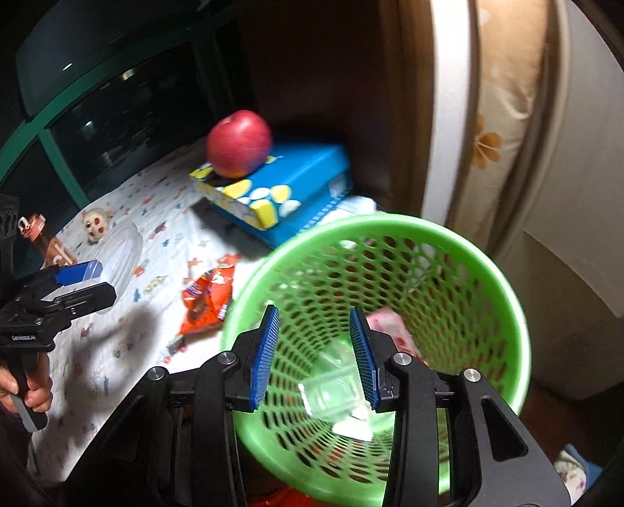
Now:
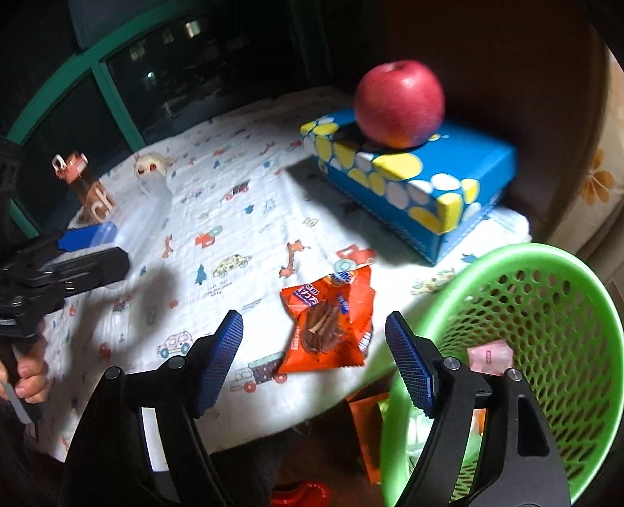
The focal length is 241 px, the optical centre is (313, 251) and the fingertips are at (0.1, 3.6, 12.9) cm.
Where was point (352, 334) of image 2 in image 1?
[213, 306]
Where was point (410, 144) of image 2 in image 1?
[244, 173]
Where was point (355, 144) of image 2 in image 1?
[215, 181]
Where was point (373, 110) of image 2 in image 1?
[214, 157]
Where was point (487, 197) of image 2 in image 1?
[309, 193]
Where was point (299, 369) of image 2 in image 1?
[189, 337]
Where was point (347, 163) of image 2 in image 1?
[213, 196]
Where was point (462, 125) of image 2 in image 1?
[305, 142]
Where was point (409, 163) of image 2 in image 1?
[242, 187]
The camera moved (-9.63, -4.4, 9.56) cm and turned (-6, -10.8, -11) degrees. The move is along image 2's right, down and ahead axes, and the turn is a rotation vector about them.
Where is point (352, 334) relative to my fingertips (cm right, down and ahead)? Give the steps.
In image 1: (213, 306)
Lens distortion: too large to triangulate
Depth ≈ 16.4 cm
Right of the camera ≈ 2.8 cm
Down from the camera ≈ 5.9 cm
Offset = (right, down, depth) - fingertips = (2.8, 5.9, 16.4) - (0.1, 3.6, 12.9) = (2.7, 2.3, 3.5) cm
Between the fingers? no
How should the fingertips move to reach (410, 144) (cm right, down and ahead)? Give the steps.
In image 1: (244, 173)
Lens distortion: too large to triangulate
Depth ≈ 18.7 cm
Right of the camera ≈ 8.6 cm
Down from the camera ≈ -9.6 cm
Offset = (right, down, depth) - fingertips = (8.6, -9.6, 18.7) - (0.1, 3.6, 12.9) = (8.5, -13.2, 5.8) cm
Between the fingers? no
